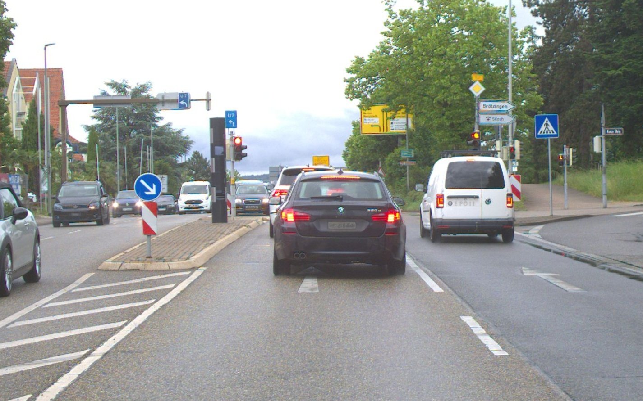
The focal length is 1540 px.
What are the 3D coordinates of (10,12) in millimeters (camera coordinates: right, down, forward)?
(-14049, -8463, 70096)

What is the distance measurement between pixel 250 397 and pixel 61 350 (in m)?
3.21

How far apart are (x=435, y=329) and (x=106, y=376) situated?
14.1 ft

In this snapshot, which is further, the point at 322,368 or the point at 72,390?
the point at 322,368

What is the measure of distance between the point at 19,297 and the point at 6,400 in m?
9.03

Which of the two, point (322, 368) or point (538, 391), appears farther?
point (322, 368)

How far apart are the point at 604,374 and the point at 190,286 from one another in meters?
9.30

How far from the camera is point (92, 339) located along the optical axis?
14060mm

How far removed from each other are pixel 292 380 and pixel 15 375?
2.13 metres

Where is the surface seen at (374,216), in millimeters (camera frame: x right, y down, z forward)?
(711, 210, 20481)

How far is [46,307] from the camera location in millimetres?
17495

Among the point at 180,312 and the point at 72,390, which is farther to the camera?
the point at 180,312

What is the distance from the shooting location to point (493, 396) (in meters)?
10.3

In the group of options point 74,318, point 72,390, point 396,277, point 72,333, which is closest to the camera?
point 72,390

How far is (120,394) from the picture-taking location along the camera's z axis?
1040cm

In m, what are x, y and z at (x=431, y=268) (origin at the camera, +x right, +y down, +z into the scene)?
(1.67, 1.04, 23.55)

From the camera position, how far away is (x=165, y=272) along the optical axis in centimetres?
2329

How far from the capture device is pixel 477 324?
14837 mm

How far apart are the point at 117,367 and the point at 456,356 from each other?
271cm

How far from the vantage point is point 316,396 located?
402 inches

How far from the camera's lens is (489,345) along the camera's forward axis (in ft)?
43.2

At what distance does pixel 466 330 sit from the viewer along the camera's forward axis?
47.0 ft

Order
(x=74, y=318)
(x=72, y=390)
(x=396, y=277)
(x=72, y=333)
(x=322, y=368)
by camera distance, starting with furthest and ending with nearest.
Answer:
(x=396, y=277), (x=74, y=318), (x=72, y=333), (x=322, y=368), (x=72, y=390)
